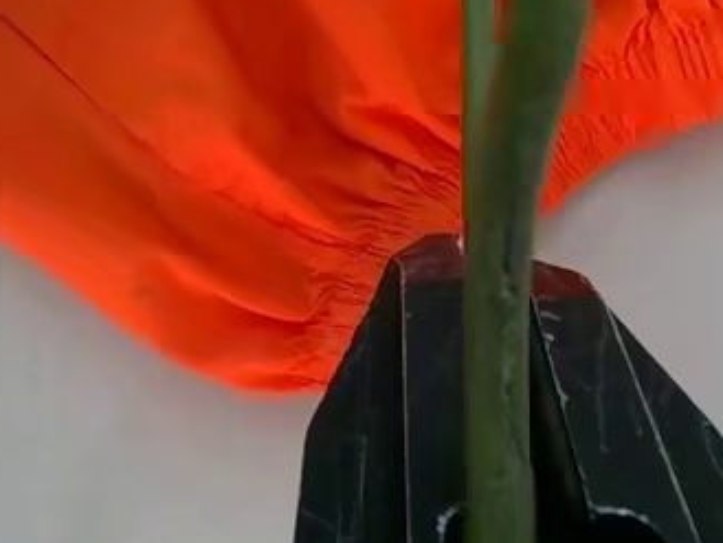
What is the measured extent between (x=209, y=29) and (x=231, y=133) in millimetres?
32

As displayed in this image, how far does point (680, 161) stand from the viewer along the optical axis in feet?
0.819

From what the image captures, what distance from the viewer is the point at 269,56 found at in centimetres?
22.3

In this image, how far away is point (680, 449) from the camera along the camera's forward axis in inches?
2.45

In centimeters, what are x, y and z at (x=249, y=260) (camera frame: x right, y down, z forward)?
(-2.7, -0.3, 21.1)

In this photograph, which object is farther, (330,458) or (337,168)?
(337,168)

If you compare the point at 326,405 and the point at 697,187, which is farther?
the point at 697,187

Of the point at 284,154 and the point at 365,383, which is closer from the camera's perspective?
the point at 365,383

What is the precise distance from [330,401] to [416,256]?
0.015 m

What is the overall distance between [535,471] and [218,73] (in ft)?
0.586

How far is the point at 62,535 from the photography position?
22.6cm

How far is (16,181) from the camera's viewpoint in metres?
0.223

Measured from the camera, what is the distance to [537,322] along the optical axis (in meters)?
0.069

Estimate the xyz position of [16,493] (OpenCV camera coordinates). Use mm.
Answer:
(-87, 56, 227)

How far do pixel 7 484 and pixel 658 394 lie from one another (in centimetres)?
20.2

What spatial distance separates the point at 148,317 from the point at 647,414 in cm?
16.2

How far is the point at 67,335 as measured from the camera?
234 mm

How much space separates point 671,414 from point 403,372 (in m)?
0.020

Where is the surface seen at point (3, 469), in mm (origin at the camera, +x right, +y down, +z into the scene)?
(-91, 50, 228)

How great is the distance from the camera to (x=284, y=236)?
213 millimetres

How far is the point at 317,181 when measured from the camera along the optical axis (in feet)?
0.705
